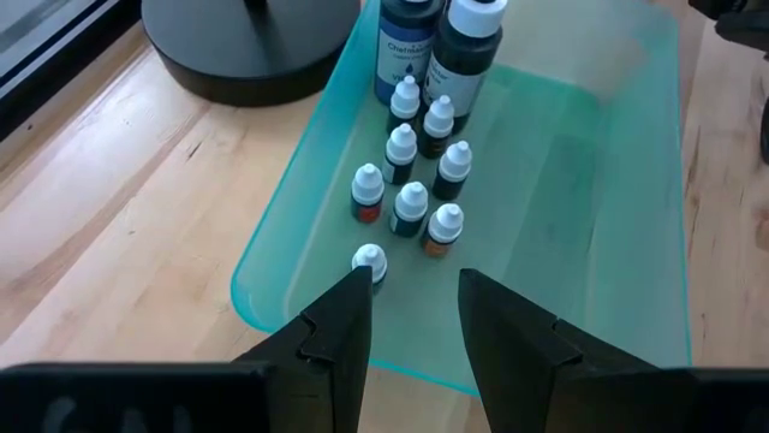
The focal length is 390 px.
> would 6.5 centimeters of forward travel leave the gripper short of the white-capped bottle at (410, 209)
Return JSON.
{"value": true}
> remaining TCP advance to the translucent green tray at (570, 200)? [cm] Return JSON.
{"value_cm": 15.2}
> In image terms, is the translucent green tray left of the end effector? Return JSON.
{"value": false}
